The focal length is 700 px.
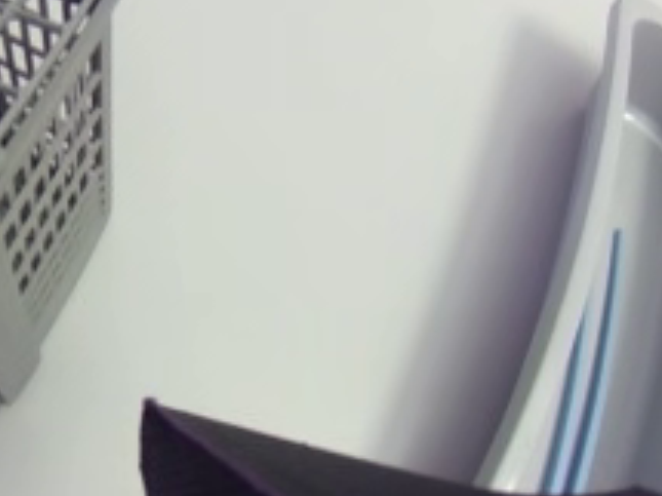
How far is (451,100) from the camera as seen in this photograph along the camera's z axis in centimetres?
31.4

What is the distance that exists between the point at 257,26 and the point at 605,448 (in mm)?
233

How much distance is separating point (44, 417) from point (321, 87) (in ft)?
0.578

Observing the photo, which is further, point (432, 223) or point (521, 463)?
point (432, 223)

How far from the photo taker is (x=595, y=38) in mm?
367

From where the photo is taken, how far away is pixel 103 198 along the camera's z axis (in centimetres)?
21.9

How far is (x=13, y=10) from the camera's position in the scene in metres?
0.134

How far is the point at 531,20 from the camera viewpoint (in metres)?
0.357

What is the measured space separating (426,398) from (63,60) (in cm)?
17.5

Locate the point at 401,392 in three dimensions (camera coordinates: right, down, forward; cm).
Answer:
(2.7, 5.1, 25.0)

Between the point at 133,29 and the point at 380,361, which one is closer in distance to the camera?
the point at 380,361

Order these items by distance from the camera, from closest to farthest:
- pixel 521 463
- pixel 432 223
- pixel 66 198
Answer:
pixel 66 198 → pixel 521 463 → pixel 432 223

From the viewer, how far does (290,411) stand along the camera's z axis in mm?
236

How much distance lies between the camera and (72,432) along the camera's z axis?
21.2cm

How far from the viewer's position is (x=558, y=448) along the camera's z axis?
0.257 metres

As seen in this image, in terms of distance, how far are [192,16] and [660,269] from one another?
24.6 cm

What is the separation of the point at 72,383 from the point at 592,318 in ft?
0.690

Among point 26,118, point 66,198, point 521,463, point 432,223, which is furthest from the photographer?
point 432,223

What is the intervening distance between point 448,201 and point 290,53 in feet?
0.304

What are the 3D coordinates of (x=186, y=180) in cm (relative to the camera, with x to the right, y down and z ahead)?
(-5.5, -2.6, 26.2)

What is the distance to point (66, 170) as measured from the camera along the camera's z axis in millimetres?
169

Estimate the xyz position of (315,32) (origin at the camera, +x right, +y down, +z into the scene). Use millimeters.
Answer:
(-3, -97, 311)

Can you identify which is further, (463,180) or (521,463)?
(463,180)
